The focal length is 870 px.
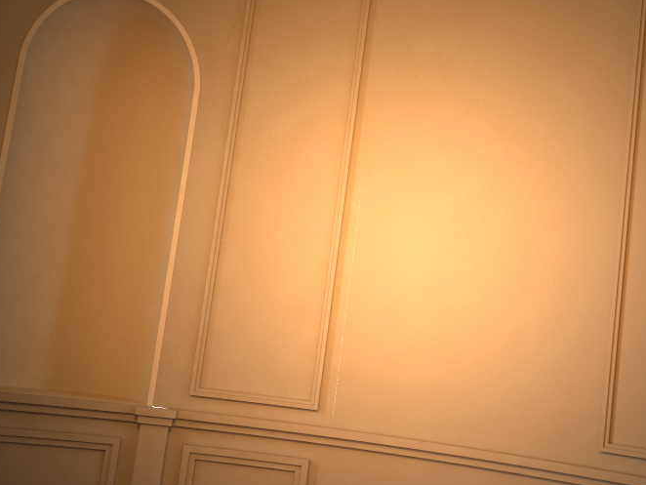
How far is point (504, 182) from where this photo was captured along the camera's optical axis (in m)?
4.58

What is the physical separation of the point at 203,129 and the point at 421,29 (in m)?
1.36

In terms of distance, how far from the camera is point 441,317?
460 centimetres

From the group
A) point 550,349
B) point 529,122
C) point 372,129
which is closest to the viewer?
point 550,349

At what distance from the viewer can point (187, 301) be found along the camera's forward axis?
4.86 metres

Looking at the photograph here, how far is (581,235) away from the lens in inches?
170

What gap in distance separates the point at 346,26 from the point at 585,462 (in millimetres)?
2733

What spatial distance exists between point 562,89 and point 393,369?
1.75m

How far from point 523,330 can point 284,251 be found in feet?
4.58

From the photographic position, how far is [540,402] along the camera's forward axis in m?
4.28

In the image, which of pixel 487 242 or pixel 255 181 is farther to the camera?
pixel 255 181

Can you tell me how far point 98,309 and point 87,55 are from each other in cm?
151

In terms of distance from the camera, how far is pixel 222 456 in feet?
15.5

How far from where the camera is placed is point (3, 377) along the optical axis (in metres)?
4.97

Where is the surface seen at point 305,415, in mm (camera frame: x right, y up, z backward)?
(-91, -940, -4722)

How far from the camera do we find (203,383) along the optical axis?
480 centimetres

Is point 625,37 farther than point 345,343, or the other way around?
point 345,343

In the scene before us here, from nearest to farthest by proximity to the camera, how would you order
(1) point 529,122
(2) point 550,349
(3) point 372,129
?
(2) point 550,349 < (1) point 529,122 < (3) point 372,129

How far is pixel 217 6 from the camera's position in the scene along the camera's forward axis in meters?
5.07

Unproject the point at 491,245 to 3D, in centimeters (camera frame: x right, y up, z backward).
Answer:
(90, -2, -456)

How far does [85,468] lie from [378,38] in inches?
113

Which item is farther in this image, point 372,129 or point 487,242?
point 372,129

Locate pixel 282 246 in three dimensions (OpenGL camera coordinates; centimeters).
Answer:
(-22, -2, -488)
